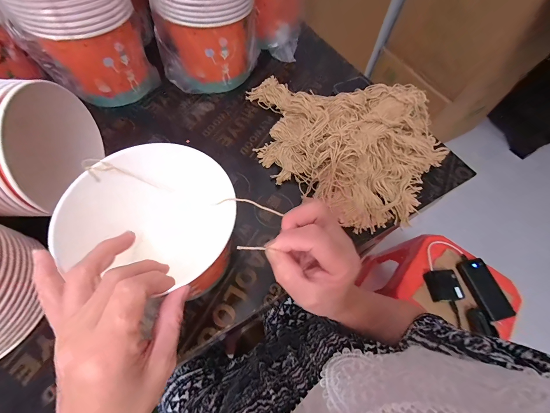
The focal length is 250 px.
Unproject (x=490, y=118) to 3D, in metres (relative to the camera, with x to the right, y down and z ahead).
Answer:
(1.508, -0.615, 1.742)

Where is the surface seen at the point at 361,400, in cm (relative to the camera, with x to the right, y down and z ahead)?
(7.3, 16.5, 21.2)

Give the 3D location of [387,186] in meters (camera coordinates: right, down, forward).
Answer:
(0.181, -0.032, 0.403)

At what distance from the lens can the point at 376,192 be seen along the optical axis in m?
0.411

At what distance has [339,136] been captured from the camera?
391mm

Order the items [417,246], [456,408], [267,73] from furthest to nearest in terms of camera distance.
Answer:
[417,246]
[267,73]
[456,408]

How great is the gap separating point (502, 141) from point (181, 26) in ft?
6.932

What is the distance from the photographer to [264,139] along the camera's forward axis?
0.467 meters

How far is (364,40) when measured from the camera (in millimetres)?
1344

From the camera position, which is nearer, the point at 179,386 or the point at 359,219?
the point at 359,219

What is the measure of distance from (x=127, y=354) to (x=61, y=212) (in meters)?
0.159

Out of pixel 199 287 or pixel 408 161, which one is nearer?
pixel 199 287

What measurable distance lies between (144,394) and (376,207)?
1.196 ft

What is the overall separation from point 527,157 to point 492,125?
0.310 meters

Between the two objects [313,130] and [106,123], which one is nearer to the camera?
[313,130]

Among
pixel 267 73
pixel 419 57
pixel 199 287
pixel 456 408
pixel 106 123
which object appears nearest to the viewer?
pixel 456 408

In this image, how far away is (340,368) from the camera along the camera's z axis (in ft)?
0.825

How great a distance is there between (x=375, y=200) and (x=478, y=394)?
26.4 cm

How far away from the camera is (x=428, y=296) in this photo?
66.9 centimetres

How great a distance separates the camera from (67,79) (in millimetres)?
436

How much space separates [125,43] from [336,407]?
0.583 metres

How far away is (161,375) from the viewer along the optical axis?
0.175 meters

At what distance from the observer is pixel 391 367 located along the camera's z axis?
237 mm
